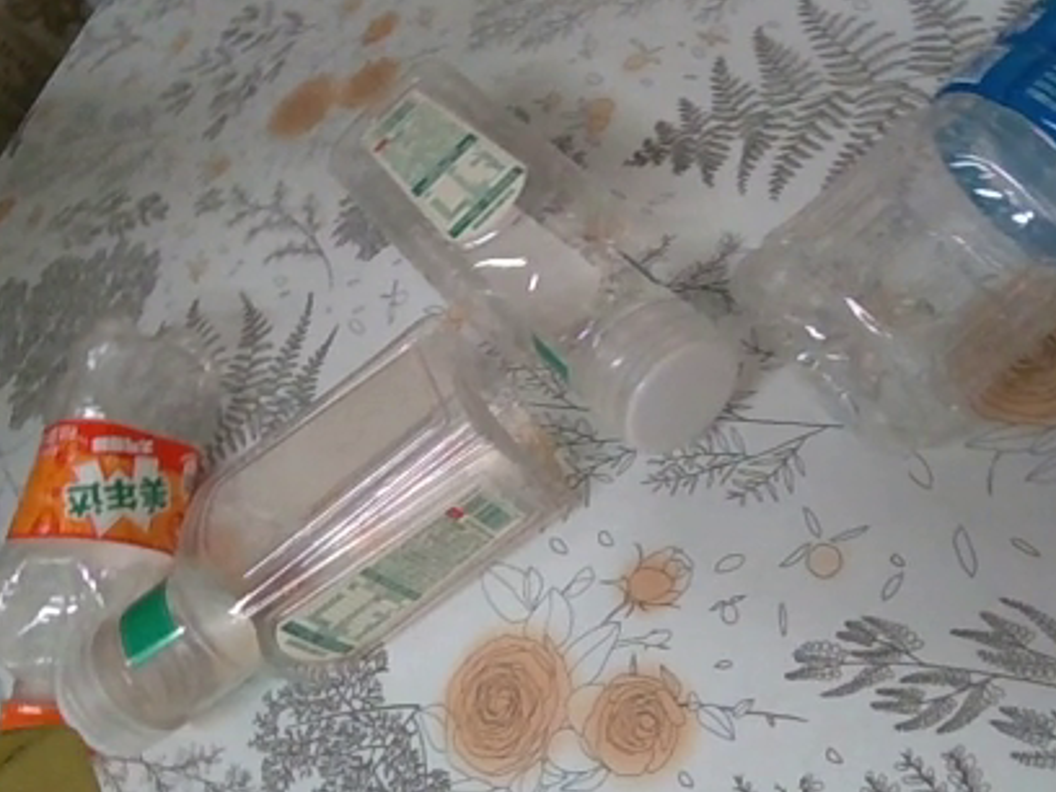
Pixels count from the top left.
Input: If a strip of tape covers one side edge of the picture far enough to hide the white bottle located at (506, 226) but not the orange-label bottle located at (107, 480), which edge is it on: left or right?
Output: right
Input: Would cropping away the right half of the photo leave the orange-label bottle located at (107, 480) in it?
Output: yes
